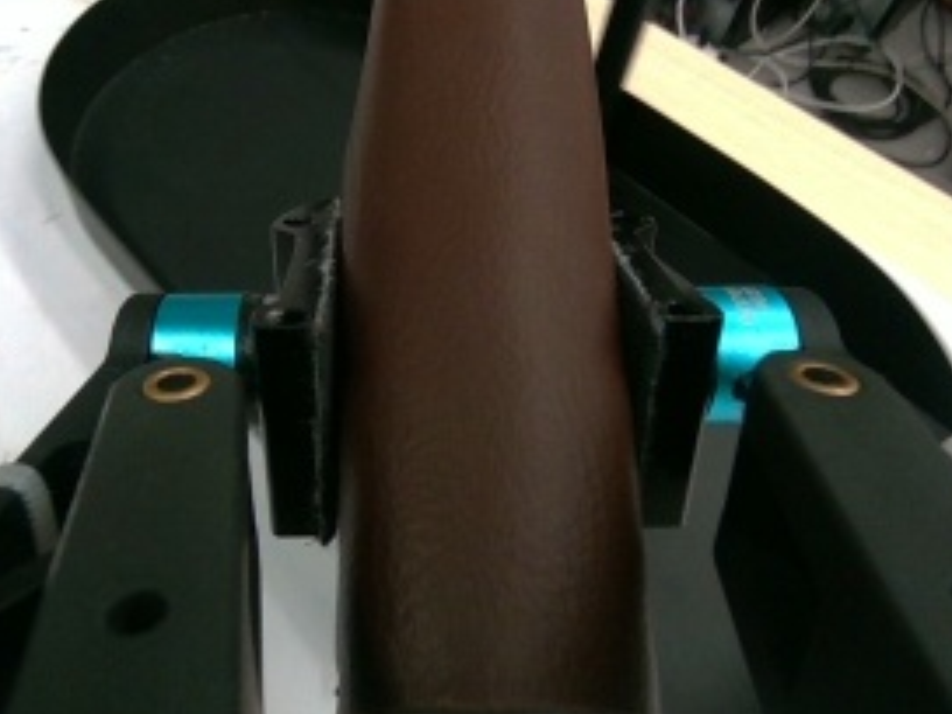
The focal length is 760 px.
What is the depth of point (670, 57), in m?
0.33
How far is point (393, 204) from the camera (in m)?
0.09
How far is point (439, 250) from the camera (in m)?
0.09
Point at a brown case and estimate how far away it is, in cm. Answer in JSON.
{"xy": [477, 320], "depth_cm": 8.3}
